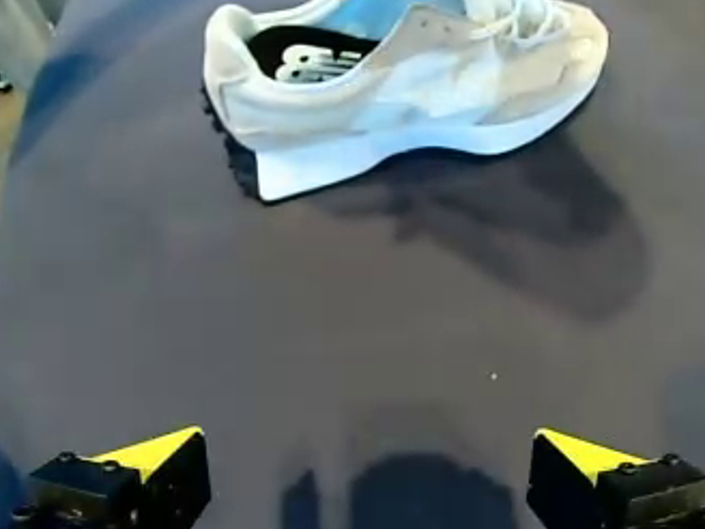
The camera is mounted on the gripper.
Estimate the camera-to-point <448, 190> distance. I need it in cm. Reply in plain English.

Roughly 28.8 cm from the viewpoint.

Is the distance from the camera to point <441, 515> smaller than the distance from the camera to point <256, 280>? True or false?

True

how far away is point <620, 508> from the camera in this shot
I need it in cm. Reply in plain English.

It's 6.1 cm away.

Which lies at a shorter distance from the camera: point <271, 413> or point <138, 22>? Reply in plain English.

Point <271, 413> is closer.

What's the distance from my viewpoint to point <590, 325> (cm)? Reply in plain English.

About 24.4 cm.

